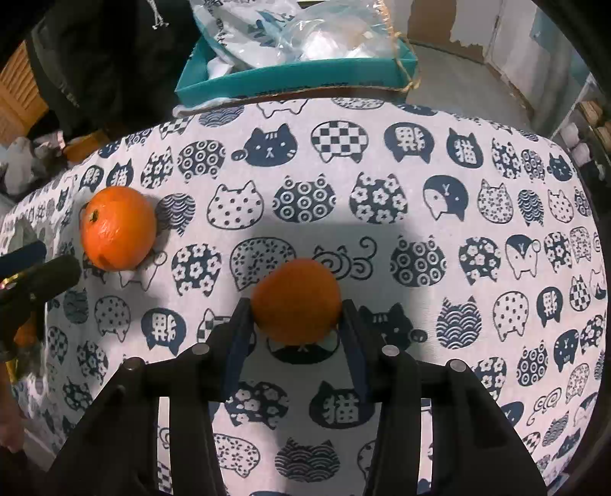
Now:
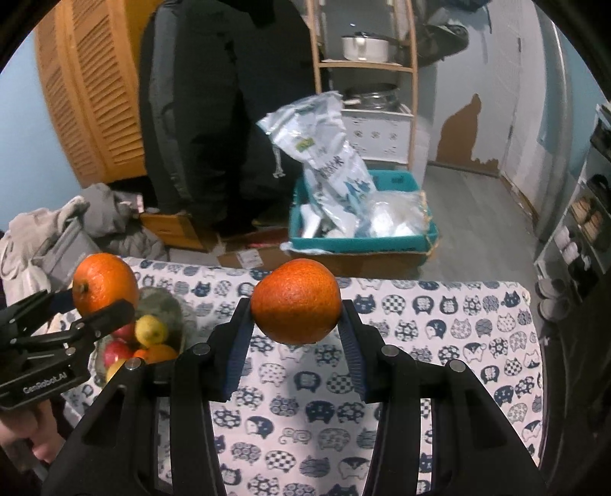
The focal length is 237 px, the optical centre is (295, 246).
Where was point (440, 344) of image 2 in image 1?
[460, 232]
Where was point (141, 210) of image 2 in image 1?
[63, 145]
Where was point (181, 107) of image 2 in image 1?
out of view
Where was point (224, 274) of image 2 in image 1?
[78, 167]
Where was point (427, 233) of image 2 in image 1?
[399, 57]
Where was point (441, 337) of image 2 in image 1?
[461, 215]
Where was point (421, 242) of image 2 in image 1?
[390, 71]
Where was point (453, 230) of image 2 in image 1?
[434, 103]
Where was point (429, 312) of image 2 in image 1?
[425, 157]
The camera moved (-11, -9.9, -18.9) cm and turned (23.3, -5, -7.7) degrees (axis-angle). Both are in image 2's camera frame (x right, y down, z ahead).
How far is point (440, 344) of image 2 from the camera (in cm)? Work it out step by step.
In image 1: (460, 232)
Lens distortion: too large to triangulate
Estimated depth: about 30.4 cm
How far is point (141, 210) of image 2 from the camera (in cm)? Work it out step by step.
In image 1: (63, 145)
Lens distortion: too large to triangulate
Estimated depth: about 92.2 cm
